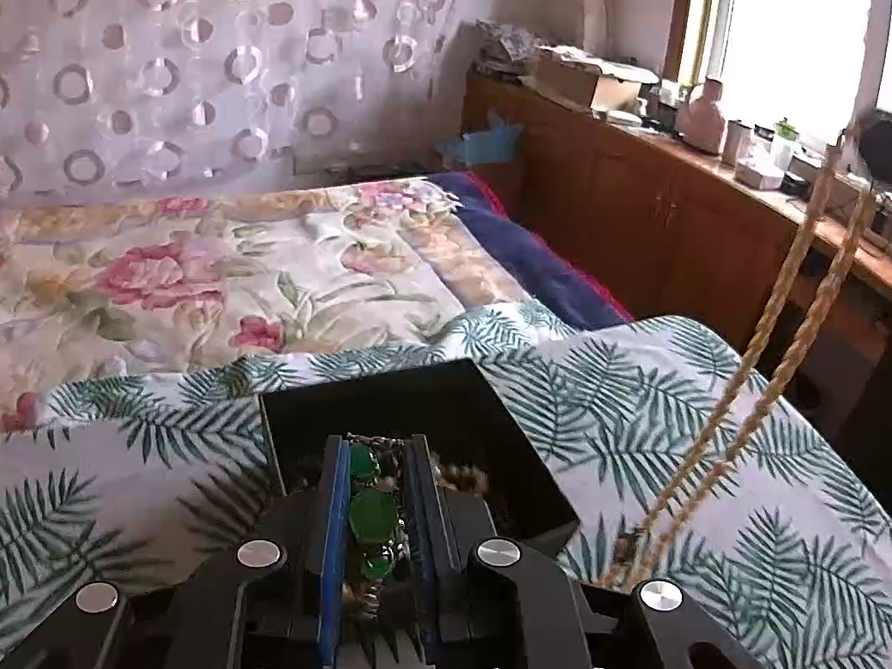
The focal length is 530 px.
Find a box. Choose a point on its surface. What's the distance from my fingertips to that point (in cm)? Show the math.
Where the fingertips would meet: pixel (376, 458), depth ≈ 13.1 cm
Box: pixel (447, 404), depth ≈ 31.4 cm
Forward = object depth - fingertip depth = 31.4 - 13.1 = 18.3 cm
Right of the fingertips ≈ 4.2 cm
Down from the fingertips ≈ 1.5 cm
Straight-line distance = √(forward² + right² + down²) = √(18.3² + 4.2² + 1.5²) = 18.8 cm
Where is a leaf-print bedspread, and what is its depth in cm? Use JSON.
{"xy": [161, 481], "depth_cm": 28.6}
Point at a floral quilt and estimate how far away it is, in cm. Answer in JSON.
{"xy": [37, 299], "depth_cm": 87.2}
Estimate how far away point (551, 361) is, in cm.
40.6
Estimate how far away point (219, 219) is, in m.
1.226
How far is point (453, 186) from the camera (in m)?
1.460
